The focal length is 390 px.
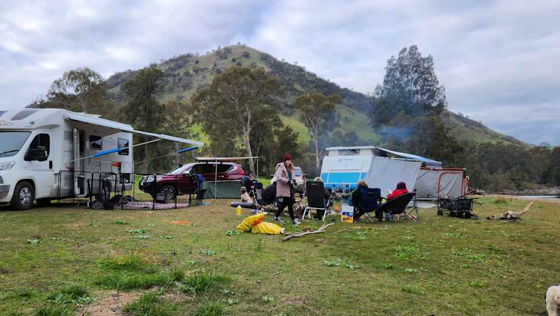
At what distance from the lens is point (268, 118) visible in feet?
139

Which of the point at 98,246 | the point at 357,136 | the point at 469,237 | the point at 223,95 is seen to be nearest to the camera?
the point at 98,246

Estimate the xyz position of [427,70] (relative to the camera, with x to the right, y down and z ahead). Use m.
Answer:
(22.85, -13.49, 61.29)

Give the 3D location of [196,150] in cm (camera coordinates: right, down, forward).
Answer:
(-1138, -94, 5243)

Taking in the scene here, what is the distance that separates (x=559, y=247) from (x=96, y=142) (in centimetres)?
1129

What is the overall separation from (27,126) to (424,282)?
30.9ft

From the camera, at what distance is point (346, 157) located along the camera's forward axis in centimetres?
1698

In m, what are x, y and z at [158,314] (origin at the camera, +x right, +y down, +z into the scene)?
(-0.91, 1.17, 2.82)

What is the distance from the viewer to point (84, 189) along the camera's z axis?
35.0ft

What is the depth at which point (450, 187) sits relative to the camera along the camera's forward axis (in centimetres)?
1837

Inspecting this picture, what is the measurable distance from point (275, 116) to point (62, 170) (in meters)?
33.7

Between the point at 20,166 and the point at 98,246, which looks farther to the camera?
the point at 20,166

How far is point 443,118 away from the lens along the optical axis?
60.2 metres

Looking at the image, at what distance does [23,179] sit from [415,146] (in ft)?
143

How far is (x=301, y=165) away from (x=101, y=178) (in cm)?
3994

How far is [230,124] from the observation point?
41888 millimetres

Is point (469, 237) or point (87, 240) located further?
point (469, 237)

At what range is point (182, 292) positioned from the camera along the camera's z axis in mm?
3402

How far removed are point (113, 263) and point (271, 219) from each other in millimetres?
5223

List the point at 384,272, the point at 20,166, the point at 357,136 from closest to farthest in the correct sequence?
the point at 384,272 < the point at 20,166 < the point at 357,136

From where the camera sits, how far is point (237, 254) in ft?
16.6

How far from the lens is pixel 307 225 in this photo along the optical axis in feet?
27.9

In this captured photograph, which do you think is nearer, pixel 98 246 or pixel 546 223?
pixel 98 246
